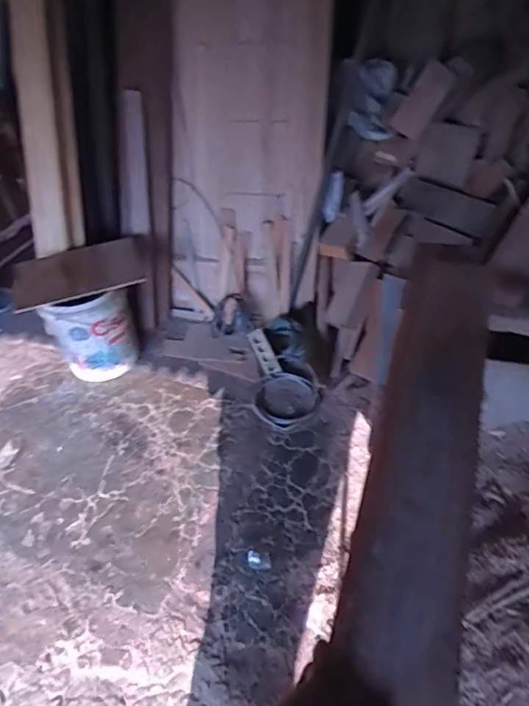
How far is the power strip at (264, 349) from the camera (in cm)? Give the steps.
Opposite edges: (254, 329), (275, 375)
Physical span ≈ 19.1 cm
Apparent span = √((275 − 254)² + (375 − 329)²) = 51 px
Focal length ≈ 520 px
Distance = focal length × physical span ÷ apparent span = 520 × 19.1 ÷ 51 = 194.7 cm
